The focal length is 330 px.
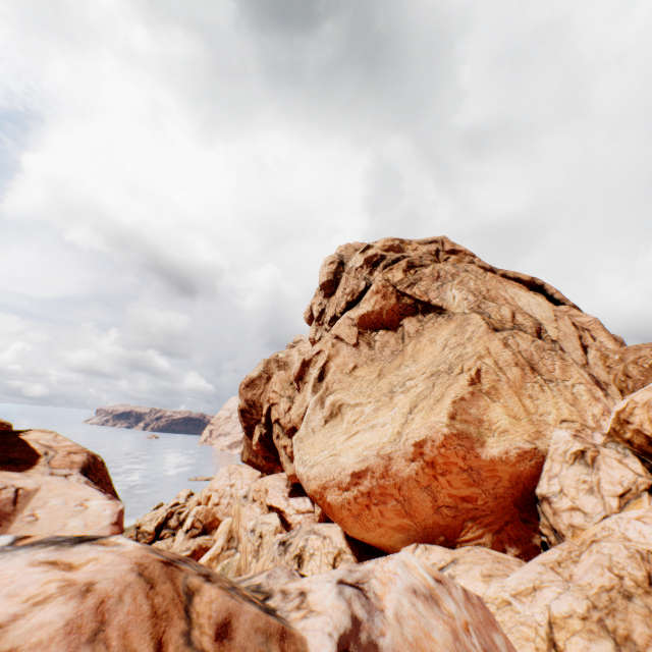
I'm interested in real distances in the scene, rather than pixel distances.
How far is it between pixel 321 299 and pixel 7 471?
23.3 meters

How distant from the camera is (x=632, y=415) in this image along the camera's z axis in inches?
496

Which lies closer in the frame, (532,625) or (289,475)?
(532,625)

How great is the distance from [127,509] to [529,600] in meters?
70.2

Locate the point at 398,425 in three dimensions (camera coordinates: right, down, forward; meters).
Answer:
(3.55, 4.84, 15.90)

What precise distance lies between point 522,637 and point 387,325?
693 inches

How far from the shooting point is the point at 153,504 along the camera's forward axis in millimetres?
63531

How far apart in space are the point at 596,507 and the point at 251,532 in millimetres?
27951

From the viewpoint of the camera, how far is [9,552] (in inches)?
134

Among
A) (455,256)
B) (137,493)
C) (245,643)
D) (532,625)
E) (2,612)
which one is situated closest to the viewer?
(2,612)

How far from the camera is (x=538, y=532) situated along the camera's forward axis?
1425cm

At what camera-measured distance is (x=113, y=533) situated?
17578mm

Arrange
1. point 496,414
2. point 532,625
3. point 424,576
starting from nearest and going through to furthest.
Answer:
point 424,576 < point 532,625 < point 496,414

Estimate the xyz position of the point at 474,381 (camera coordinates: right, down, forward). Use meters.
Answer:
(7.61, 2.85, 16.73)

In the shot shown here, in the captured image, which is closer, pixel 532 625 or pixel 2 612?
pixel 2 612

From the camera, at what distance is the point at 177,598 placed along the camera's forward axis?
3143 mm

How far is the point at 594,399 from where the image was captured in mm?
17141

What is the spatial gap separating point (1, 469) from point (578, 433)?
30893 mm

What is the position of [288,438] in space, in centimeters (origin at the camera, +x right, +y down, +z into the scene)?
(-266, 806, 2334)

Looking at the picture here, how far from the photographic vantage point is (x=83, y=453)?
77.7 ft

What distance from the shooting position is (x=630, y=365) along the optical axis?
19.6 metres

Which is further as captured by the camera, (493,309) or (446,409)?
(493,309)

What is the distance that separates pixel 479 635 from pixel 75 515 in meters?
20.8
